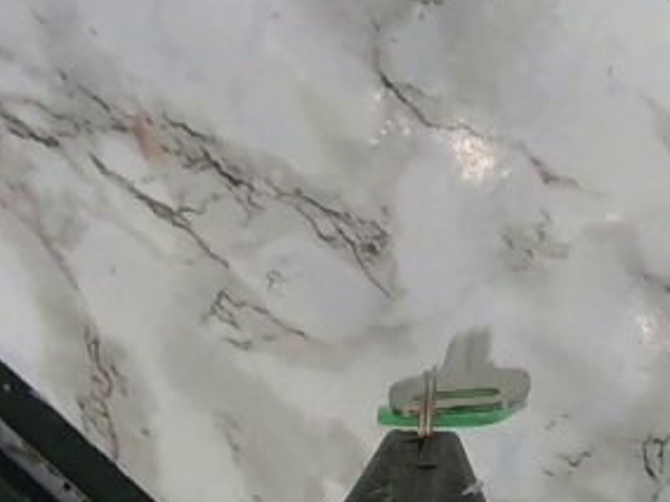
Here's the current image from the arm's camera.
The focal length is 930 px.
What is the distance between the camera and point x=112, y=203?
About 264 mm

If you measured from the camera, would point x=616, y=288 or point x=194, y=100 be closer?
Point x=616, y=288

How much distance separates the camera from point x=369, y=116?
About 228 mm

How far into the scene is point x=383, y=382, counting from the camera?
About 245 mm

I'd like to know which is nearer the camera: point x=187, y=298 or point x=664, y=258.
Point x=664, y=258

